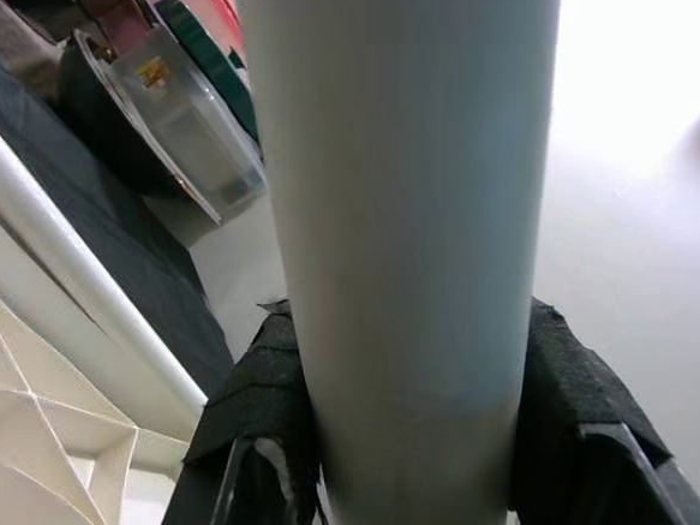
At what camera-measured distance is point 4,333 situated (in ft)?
1.108

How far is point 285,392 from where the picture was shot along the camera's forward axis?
0.067 meters

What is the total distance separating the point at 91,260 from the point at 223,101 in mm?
620

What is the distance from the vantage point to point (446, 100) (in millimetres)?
48

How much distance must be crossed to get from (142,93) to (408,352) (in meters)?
1.051

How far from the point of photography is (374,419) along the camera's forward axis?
6.1 cm

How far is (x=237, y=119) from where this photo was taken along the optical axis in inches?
39.75

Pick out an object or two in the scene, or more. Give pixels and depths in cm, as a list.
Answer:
- leg tube (398,208): 5.1 cm

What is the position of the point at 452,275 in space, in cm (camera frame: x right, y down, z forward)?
(1.1, 0.1, 5.3)

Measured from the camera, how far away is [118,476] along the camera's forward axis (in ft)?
1.129

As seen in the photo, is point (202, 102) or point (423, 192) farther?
point (202, 102)

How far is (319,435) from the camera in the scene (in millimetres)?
69

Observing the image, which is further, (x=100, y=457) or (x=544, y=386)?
(x=100, y=457)

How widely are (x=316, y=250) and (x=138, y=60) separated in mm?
1118

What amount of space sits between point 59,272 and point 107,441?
0.478ft

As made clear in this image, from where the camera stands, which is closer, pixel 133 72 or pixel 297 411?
pixel 297 411

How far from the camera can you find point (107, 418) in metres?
0.379

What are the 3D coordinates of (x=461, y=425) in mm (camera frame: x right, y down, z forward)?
(14, 20, 62)
